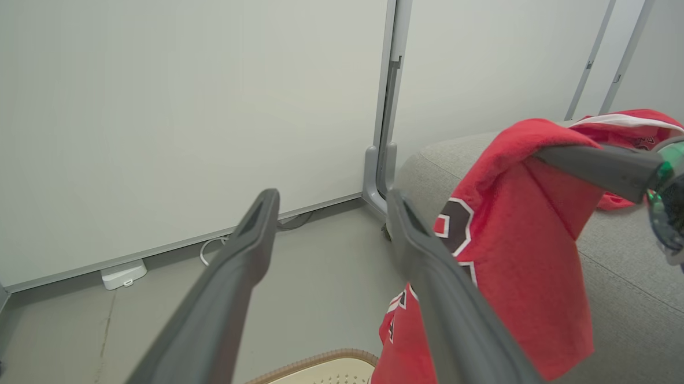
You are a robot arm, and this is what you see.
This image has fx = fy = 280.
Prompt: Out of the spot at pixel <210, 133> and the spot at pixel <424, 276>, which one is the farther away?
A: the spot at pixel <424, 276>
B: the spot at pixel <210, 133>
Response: B

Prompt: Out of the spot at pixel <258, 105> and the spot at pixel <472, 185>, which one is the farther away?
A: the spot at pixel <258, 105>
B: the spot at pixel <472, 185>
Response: A

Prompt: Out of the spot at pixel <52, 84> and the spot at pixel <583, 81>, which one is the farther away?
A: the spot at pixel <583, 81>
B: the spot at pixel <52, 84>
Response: A

